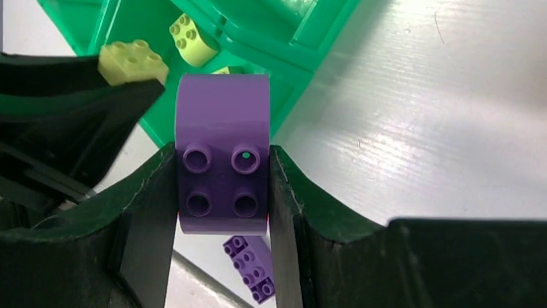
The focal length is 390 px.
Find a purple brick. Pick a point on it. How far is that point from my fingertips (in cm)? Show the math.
Where the fingertips would meet: pixel (224, 152), depth ≈ 14.9 cm
Purple brick: pixel (223, 110), depth ≈ 13.5 cm
Forward = object depth − fingertip depth = 13.5 − 14.9 = -1.4 cm
Right of the fingertips ≈ 0.0 cm
Down from the fingertips ≈ -1.6 cm
Straight-line distance = √(forward² + right² + down²) = √((-1.4)² + 0.0² + (-1.6)²) = 2.1 cm
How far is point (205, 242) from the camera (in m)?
0.42
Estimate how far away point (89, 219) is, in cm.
7.7
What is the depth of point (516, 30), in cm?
23.1
